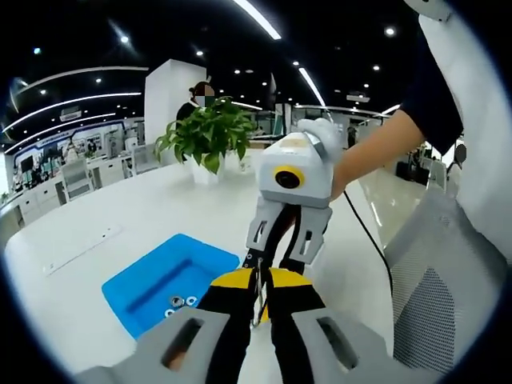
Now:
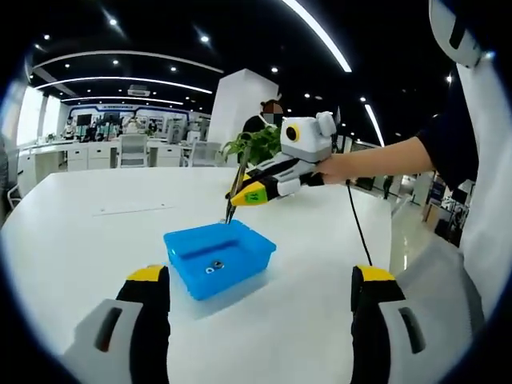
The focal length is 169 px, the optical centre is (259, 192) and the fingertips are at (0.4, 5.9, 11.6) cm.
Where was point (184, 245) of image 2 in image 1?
[128, 291]
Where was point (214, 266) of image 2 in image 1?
[172, 305]
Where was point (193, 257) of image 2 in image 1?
[143, 303]
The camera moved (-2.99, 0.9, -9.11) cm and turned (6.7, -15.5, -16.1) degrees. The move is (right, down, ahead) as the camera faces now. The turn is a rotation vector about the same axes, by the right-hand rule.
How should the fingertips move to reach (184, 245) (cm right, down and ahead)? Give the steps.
In image 1: (128, 291)
Lens distortion: too large to triangulate
Depth by eye ≈ 27.9 cm
Right of the camera ≈ -13.8 cm
Down from the camera ≈ 9.7 cm
Offset = (right, down, depth) - fingertips = (-13.8, 9.7, 27.9) - (0.4, 5.9, 11.6) = (-14.2, 3.8, 16.3) cm
Between the fingers? no
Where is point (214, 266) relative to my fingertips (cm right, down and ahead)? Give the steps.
In image 1: (172, 305)
Lens distortion: too large to triangulate
Depth by eye ≈ 27.2 cm
Right of the camera ≈ -8.1 cm
Down from the camera ≈ 13.0 cm
Offset = (right, down, depth) - fingertips = (-8.1, 13.0, 27.2) - (0.4, 5.9, 11.6) = (-8.5, 7.1, 15.6) cm
Between the fingers? no
